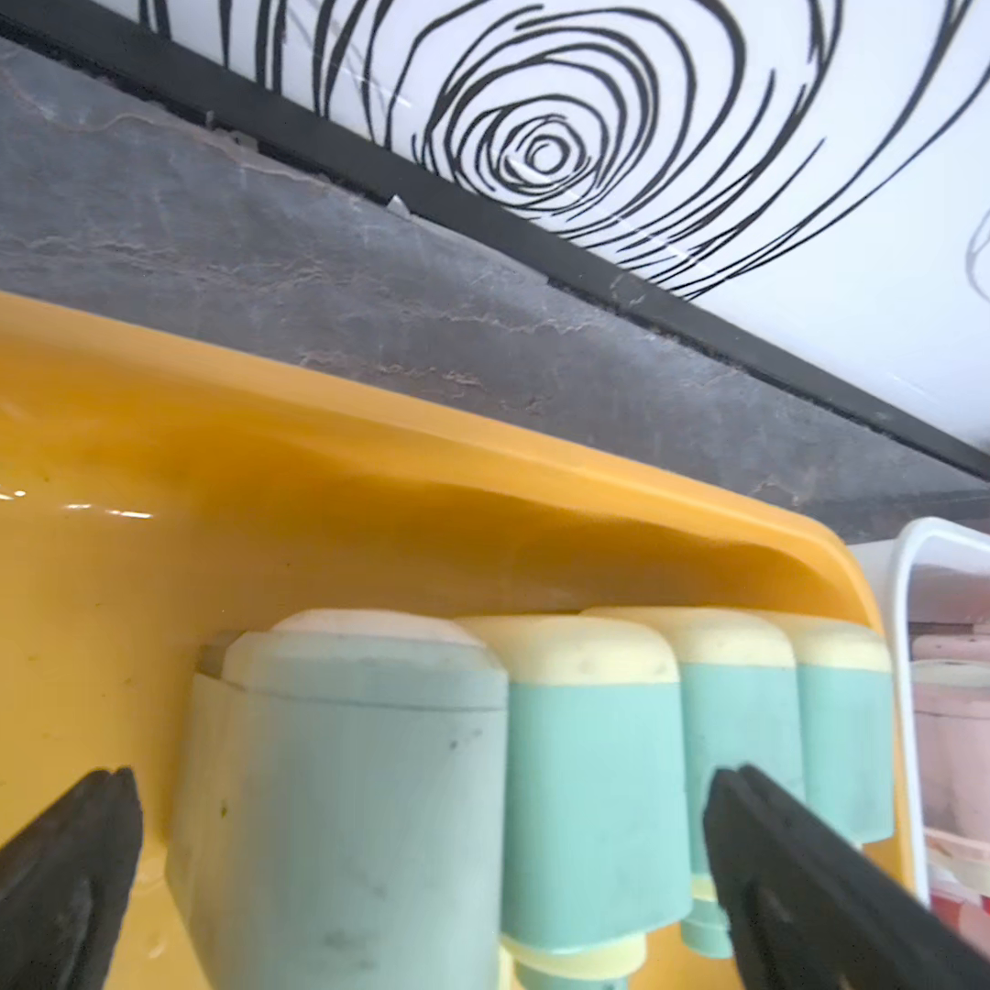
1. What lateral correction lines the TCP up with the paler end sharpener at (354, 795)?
left by 1.1 cm
